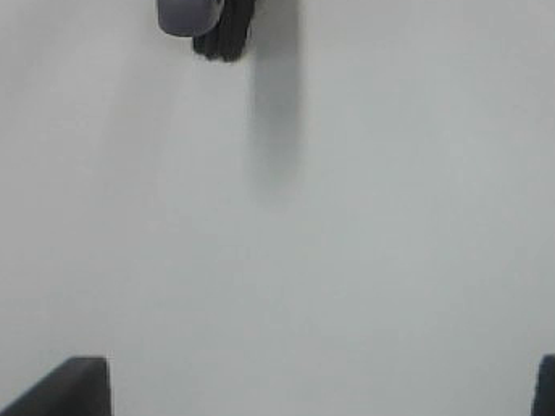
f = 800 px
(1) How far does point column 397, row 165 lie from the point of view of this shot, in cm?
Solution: Around 47.0 centimeters.
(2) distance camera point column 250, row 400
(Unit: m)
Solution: I'd say 0.374 meters.
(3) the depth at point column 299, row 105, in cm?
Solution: Its depth is about 50.0 centimeters.
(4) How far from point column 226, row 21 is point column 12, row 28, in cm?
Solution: Somewhere around 14.1 centimeters.
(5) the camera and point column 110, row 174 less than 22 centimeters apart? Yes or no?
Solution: No
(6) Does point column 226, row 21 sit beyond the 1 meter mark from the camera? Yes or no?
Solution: No
